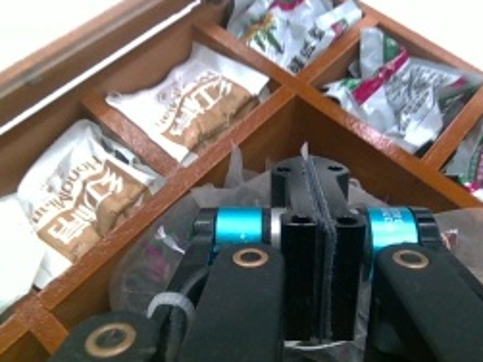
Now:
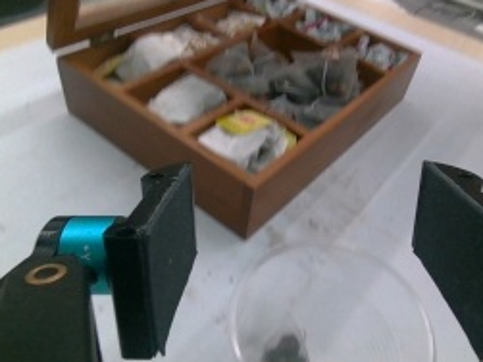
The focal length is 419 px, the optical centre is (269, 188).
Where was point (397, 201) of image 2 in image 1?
out of view
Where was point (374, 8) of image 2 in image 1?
out of view
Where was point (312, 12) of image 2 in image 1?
[375, 40]
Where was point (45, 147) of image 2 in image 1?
out of view
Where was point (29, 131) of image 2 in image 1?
out of view
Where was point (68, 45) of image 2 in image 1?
out of view
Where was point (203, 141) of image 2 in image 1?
out of view
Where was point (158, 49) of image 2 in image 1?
out of view
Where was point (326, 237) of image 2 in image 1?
out of view
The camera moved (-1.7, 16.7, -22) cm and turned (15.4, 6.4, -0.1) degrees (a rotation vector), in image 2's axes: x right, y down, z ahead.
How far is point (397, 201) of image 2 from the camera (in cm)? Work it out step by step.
Match in image 1: out of view, so can't triangulate
Estimated depth ≈ 32.5 cm
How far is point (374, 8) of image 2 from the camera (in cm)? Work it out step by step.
Match in image 1: out of view, so can't triangulate
Estimated depth ≈ 63.2 cm
